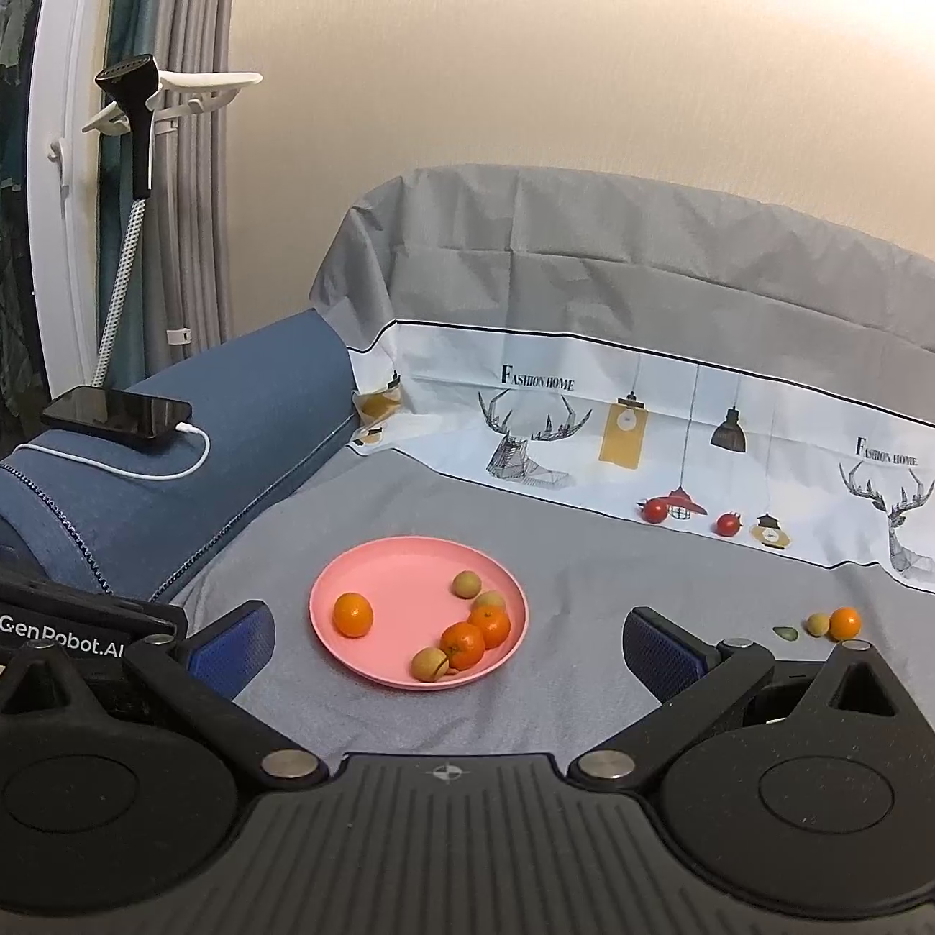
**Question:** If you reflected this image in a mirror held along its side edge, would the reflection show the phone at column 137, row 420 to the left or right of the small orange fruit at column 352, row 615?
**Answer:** right

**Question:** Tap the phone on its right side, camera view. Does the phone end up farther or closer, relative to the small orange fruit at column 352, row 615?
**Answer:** farther

